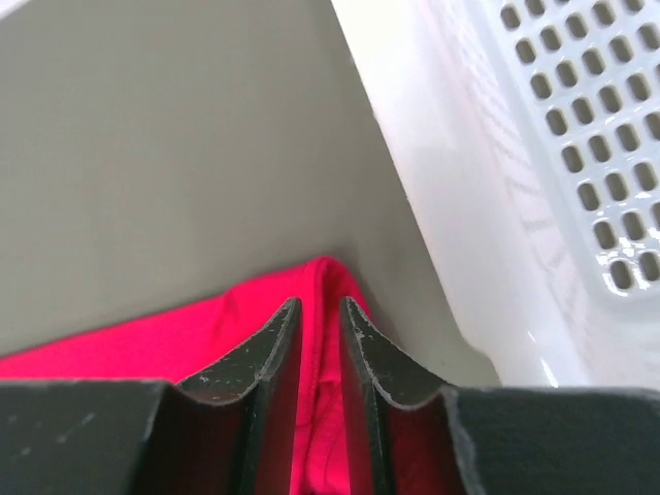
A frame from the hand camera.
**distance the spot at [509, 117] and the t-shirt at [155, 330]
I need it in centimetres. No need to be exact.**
20 cm

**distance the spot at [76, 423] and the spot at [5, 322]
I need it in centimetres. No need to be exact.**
31 cm

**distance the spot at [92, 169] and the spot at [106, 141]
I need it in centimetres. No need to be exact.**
2 cm

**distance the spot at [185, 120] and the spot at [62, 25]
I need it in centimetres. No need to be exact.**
12 cm

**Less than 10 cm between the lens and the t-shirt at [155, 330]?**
No

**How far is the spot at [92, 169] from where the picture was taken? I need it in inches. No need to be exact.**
10 in

